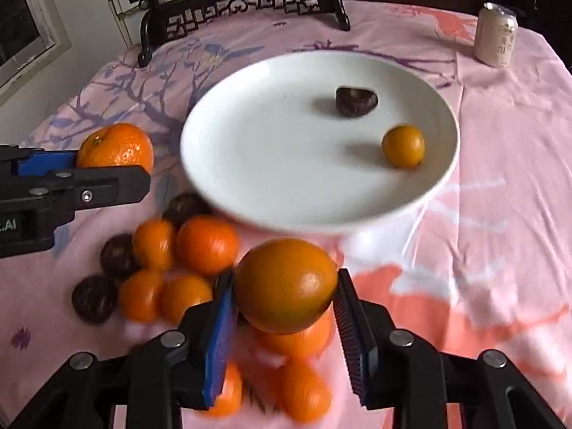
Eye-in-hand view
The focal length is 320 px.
**Question:** If this image were shown on a transparent display and viewed from its front, is the large orange at (285, 279) to the left or right of the dark wrinkled fruit at (95, 293)?
A: left
B: right
**Answer:** B

**Question:** If you number the objects in this photo along a horizontal line so that the drink can at (498, 25) gets a smaller number than the large orange at (285, 279), do you start counting from the right or left?
A: right
B: left
**Answer:** A

**Question:** If the dark wrinkled fruit at (95, 293) were put where the large orange at (285, 279) is and the large orange at (285, 279) where the dark wrinkled fruit at (95, 293) is, would the large orange at (285, 279) be moving toward the camera?
A: no
B: yes
**Answer:** A

**Question:** First claim: the large orange at (285, 279) is nearer the camera than the dark wrinkled fruit at (95, 293). Second claim: the dark wrinkled fruit at (95, 293) is nearer the camera than the large orange at (285, 279). Which is true, the second claim or the first claim?
A: the second claim
B: the first claim
**Answer:** B

